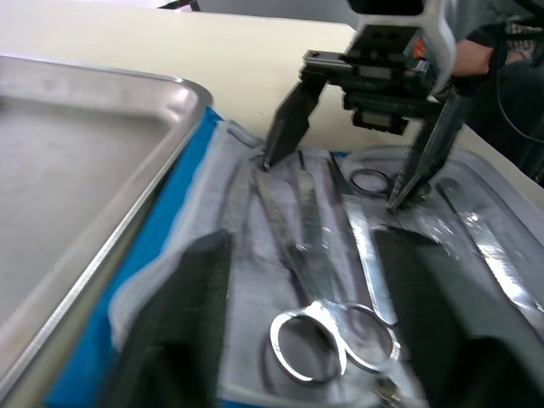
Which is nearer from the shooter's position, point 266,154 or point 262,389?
point 262,389

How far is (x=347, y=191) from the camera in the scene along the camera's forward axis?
0.599 feet

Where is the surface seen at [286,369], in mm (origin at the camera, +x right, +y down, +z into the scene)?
(4, 51, 102)

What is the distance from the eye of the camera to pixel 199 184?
163 mm

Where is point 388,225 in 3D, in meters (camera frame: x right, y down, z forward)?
(0.057, 0.011, 0.163)

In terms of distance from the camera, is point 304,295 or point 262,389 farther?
point 304,295

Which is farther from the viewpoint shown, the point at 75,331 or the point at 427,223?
the point at 427,223

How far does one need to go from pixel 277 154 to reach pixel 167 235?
0.317 feet

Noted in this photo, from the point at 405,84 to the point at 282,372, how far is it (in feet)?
0.516

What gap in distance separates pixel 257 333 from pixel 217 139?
12.5 centimetres

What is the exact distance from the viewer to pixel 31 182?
18.6 centimetres

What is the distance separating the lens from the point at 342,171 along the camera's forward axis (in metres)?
0.199

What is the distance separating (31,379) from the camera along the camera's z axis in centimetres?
9.5

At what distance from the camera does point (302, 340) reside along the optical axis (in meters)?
0.111

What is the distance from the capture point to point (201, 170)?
0.571 ft

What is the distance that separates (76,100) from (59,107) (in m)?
0.019

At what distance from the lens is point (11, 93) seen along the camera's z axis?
253mm

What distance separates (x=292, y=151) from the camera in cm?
21.1

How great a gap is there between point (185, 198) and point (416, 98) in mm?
139

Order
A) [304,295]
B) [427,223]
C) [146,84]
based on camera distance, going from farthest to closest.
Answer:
[146,84], [427,223], [304,295]

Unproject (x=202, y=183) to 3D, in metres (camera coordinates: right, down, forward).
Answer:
(-0.034, -0.010, 0.165)

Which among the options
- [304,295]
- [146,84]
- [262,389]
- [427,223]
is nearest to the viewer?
[262,389]

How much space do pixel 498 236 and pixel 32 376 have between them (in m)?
0.196
